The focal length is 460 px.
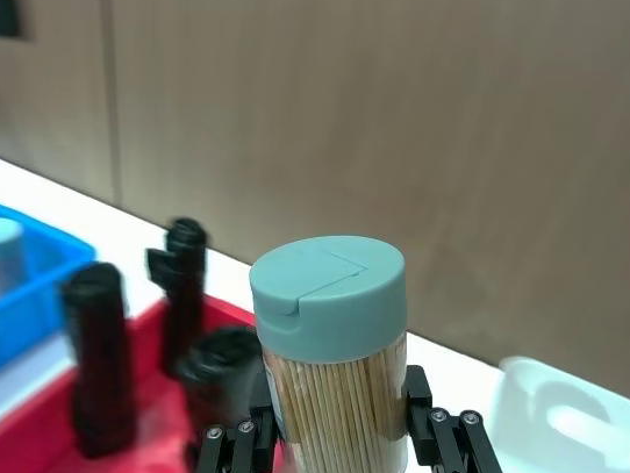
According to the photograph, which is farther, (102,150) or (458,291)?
(102,150)

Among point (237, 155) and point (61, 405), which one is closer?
point (61, 405)

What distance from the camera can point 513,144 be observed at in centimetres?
43.2

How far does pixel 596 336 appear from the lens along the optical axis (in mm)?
474

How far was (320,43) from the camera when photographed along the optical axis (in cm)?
47.0

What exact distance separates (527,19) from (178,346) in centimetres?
42.2

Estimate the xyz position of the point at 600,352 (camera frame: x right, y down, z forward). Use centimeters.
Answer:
(30.8, 12.6, 47.9)

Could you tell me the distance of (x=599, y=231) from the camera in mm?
430

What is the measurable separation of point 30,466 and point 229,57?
1.403 ft

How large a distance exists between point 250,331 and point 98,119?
19.09 inches

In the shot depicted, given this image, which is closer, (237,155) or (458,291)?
(458,291)

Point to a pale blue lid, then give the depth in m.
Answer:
(327,289), 0.115 m

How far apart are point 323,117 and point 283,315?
41.4 cm

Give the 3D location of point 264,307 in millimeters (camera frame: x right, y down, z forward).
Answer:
(-13, 19, 120)

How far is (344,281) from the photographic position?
11.9cm

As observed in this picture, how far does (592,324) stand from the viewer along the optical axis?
0.471 metres

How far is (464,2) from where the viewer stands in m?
0.401

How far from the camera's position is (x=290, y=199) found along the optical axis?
1.852 ft
